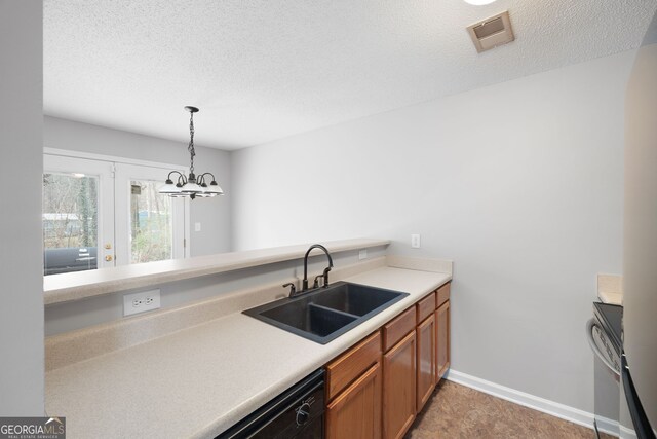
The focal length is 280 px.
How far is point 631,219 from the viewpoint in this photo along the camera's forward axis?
28.2 inches

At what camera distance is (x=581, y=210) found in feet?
6.19

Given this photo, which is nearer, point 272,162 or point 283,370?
point 283,370

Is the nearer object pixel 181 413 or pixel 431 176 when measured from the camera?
pixel 181 413

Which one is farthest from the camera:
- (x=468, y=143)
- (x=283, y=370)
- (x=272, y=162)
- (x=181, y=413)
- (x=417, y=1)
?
(x=272, y=162)

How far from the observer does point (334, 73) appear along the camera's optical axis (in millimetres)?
2066

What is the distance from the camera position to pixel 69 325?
38.5 inches

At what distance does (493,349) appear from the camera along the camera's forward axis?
7.25 ft

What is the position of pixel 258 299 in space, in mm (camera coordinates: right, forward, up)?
(-387, 1542, -441)

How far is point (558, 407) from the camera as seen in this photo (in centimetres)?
194

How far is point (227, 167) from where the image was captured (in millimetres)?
4527

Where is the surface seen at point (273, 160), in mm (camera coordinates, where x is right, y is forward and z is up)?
(-762, 3887, 812)

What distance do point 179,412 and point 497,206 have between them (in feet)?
7.62

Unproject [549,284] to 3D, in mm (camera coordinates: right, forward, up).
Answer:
(1576, 1997, -461)

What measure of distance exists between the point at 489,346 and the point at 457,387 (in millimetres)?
422

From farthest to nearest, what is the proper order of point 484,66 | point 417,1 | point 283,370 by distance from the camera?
point 484,66, point 417,1, point 283,370

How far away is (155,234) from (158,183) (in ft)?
2.28

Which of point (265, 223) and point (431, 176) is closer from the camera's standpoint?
point (431, 176)

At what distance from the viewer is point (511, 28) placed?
1.56m

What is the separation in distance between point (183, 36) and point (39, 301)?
172 centimetres

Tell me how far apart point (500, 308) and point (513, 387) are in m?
0.58

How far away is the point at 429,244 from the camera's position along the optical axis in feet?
8.27

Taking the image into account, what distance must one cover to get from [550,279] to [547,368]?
25.2 inches
